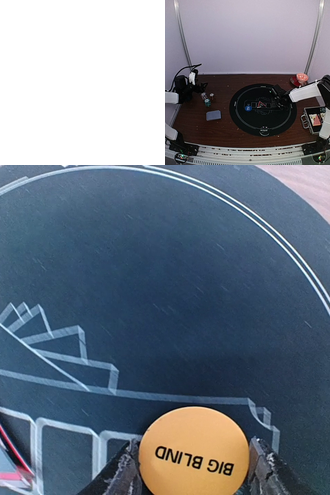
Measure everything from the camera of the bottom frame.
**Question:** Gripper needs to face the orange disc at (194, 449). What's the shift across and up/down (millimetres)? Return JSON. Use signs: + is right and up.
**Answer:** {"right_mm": 0, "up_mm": 6}

